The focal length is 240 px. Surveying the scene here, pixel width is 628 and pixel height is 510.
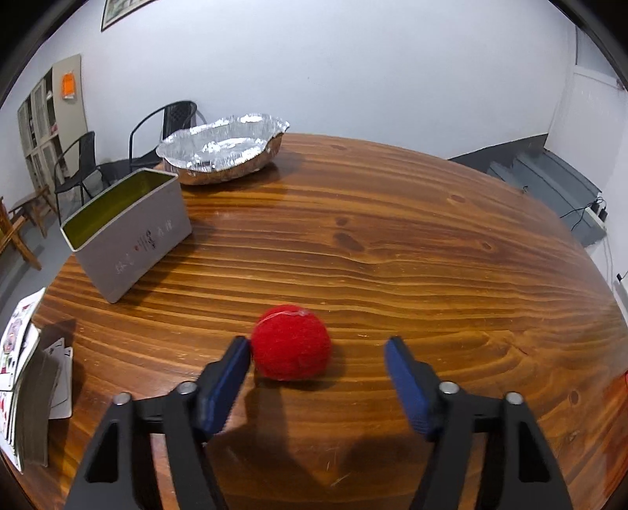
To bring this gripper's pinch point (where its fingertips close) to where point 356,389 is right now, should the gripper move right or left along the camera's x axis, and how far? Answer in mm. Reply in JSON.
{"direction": "right", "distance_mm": 22}

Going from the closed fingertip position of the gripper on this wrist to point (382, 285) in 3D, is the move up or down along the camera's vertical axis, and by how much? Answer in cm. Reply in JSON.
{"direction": "up", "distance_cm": 2.8}

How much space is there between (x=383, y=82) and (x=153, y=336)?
1691 millimetres

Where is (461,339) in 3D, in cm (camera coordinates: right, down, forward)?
(10.5, 4.6, 15.0)

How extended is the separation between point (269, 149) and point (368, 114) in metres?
1.422

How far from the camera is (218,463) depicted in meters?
0.088

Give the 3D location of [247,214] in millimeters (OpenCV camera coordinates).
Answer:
(-70, -62, 228)

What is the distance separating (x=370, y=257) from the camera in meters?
0.200

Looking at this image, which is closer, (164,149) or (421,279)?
(421,279)

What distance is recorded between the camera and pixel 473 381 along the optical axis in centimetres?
12.8

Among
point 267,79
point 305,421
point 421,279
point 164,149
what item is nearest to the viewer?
point 305,421

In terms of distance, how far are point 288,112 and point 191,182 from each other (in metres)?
1.477

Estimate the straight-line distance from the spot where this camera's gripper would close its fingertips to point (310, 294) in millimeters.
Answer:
45

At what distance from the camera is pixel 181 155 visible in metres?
0.312

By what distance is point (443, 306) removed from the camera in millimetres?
170

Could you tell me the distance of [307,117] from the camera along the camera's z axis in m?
1.368

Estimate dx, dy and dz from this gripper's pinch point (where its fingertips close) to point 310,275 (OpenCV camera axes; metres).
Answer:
(-0.005, -0.036, 0.050)

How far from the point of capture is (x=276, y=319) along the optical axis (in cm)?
10.7

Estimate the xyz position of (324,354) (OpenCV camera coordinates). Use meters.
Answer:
(0.003, 0.037, 0.110)

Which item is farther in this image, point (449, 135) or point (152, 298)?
point (449, 135)

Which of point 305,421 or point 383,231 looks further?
point 383,231

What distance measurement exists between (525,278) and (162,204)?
1.228 ft

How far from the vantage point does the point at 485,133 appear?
1.198 metres

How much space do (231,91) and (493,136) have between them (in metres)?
1.891

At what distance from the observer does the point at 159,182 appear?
0.586 ft

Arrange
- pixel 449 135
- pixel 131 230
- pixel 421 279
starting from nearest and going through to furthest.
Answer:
pixel 131 230, pixel 421 279, pixel 449 135

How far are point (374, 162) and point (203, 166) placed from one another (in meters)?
0.263
